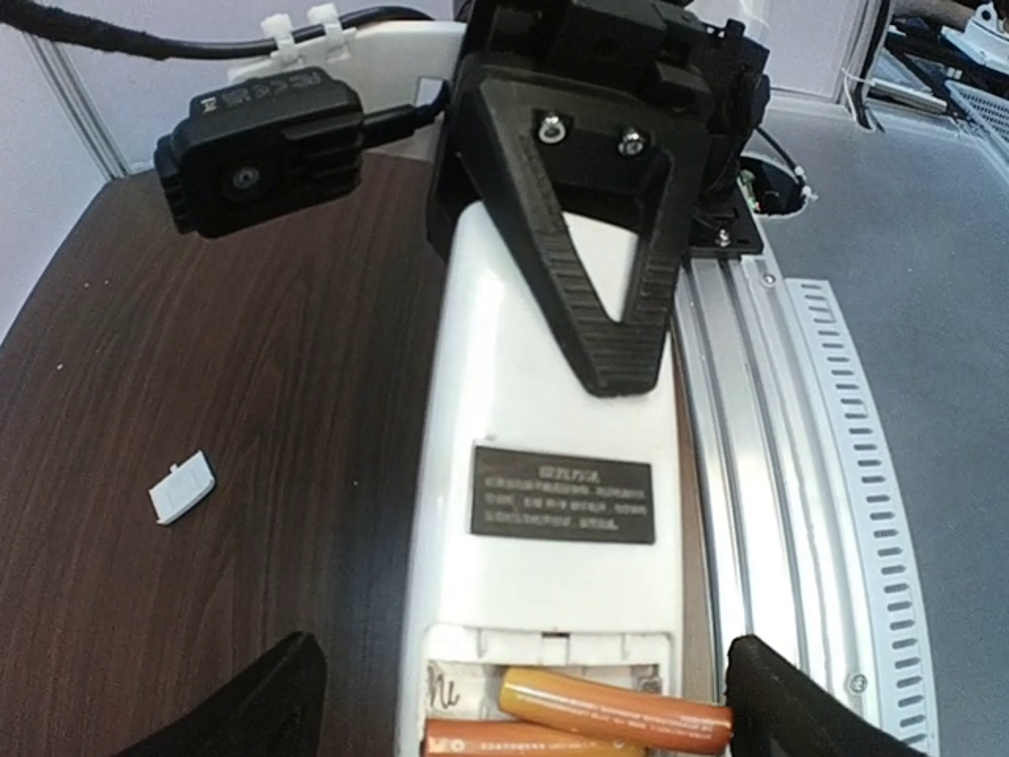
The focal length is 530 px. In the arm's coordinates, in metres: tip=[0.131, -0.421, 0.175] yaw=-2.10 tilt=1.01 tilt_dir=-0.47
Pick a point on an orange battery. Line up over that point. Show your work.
Orange battery: at (555, 701)
Spot straight below the gripper: (524, 669)
Error right in the picture ≈ 0.006 m
Error up in the picture ≈ -0.007 m
Picture right, in the arm's axes = (cos(yaw), sin(yaw)) = (cos(-2.10), sin(-2.10)) = (-0.505, -0.863)
Picture up, in the arm's axes = (-sin(yaw), cos(yaw)) = (0.863, -0.505)
Move = error right × picture right + error up × picture up = 0.006 × (-0.505, -0.863) + (-0.007) × (0.863, -0.505) = (-0.009, -0.002) m
New position = tip + move = (0.131, -0.421) + (-0.009, -0.002) = (0.122, -0.423) m
Length of the move = √((-0.009)² + (-0.002)²) = 0.009 m
Lined up before moving (within 0.02 m)? 0.009 < 0.02, so yes
